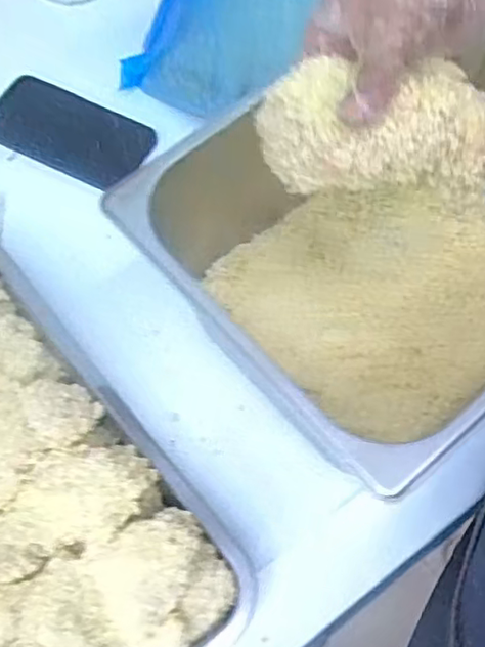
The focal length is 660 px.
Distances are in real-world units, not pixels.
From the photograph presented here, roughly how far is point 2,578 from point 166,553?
3.85 inches

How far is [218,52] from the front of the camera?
1.867 ft

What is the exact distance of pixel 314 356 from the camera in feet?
1.616

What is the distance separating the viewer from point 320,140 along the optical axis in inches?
14.71

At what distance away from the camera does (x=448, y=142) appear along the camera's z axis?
0.359 m

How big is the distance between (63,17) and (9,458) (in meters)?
0.506

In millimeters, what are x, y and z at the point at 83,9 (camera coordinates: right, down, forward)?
(-165, -327, 738)

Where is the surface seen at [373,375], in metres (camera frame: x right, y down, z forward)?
(0.100, 0.039, 0.493)

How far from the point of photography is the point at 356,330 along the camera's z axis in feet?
1.666

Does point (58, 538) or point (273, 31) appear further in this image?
point (273, 31)

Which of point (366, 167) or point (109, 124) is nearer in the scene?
point (366, 167)

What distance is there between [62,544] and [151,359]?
171mm

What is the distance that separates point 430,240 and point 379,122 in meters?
0.232

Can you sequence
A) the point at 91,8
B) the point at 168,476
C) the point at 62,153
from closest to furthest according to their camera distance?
the point at 168,476
the point at 62,153
the point at 91,8

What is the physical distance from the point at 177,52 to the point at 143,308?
23.1 centimetres

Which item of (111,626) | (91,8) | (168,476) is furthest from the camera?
(91,8)

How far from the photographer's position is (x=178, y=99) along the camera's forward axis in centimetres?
63.8

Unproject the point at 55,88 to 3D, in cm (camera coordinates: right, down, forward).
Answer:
(-17.9, -22.5, 67.5)

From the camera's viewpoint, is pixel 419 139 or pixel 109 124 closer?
pixel 419 139

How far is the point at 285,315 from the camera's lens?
51.2 cm

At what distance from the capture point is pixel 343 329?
50.3cm

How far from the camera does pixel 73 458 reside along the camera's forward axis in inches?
17.43

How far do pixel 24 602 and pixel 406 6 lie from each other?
390mm
